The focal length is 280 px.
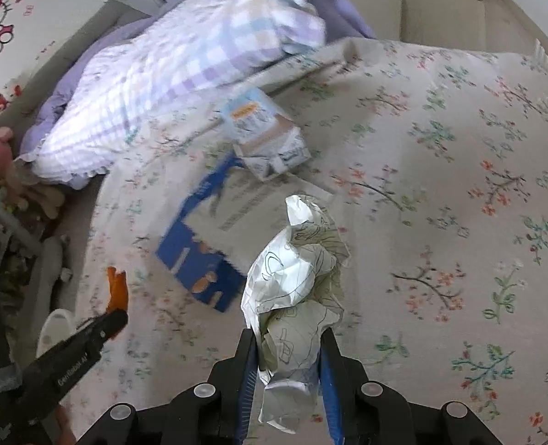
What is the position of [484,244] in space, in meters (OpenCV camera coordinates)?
(0.150, 0.010, 0.161)

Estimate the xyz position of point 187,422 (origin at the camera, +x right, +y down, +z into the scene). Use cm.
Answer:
(-2.3, 4.9, 5.6)

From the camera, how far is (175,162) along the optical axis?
0.369m

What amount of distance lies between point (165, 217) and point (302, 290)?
246 millimetres

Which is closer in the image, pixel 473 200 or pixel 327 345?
pixel 327 345

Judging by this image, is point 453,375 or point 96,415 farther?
point 96,415

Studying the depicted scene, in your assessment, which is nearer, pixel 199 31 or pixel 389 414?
pixel 389 414

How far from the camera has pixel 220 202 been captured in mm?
214

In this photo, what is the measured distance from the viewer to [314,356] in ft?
0.326

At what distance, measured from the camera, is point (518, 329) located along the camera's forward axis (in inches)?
4.84

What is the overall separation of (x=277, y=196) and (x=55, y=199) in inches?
65.96

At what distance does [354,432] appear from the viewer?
5.4 centimetres

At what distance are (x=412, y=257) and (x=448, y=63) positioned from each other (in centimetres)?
25.0

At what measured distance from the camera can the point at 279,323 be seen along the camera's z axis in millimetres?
104

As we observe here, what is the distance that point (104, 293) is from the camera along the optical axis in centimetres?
30.8

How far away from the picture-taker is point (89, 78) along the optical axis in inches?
39.92

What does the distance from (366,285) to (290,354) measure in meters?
0.104
